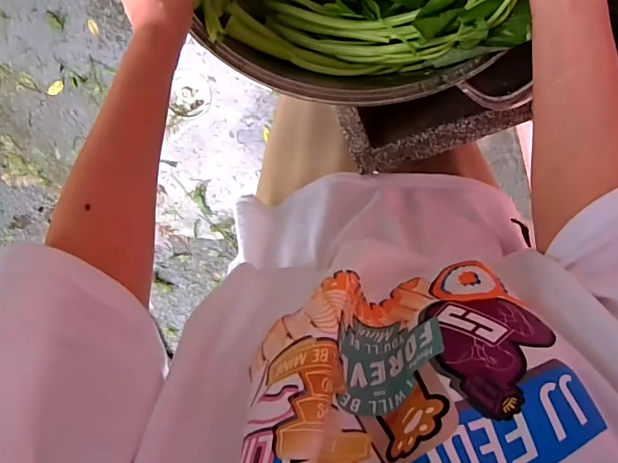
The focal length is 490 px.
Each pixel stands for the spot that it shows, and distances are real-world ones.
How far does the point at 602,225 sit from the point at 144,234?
0.963 ft

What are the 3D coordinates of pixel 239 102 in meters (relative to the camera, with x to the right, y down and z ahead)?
(-0.204, -0.358, 1.351)

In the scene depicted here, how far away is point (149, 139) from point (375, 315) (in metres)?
0.19

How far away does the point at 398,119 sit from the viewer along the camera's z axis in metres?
0.56

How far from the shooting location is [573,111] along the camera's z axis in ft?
0.91

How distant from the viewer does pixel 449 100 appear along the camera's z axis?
545mm

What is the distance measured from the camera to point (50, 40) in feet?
4.31

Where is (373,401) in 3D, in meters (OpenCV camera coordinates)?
(0.031, 0.088, 0.243)

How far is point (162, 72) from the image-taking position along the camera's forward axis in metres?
0.32

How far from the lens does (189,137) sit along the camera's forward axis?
1434mm

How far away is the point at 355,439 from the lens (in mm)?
220

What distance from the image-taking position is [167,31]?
0.32 meters

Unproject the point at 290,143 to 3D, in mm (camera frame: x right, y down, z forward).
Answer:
(-27, -122, 681)

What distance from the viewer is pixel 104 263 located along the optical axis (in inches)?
10.70
